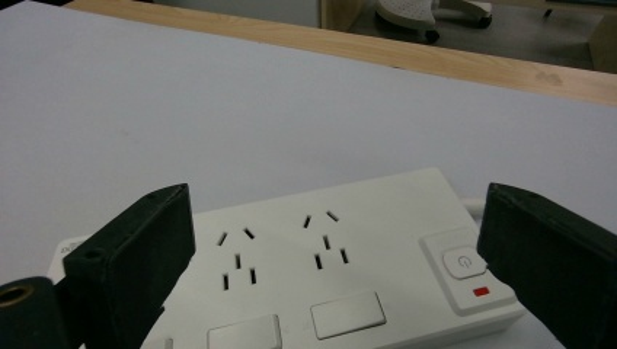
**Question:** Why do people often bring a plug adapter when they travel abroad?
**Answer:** Socket shapes differ between countries, so their plugs may not fit without one.

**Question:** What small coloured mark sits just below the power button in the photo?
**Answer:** a red rectangle

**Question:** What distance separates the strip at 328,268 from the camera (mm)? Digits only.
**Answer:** 146

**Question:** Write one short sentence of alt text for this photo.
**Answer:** Two dark gripper fingers reach around a white power strip on a pale tabletop with a wooden edge.

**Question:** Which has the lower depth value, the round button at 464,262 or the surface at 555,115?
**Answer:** round button at 464,262

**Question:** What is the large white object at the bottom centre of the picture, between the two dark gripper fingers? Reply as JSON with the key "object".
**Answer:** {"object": "power strip"}

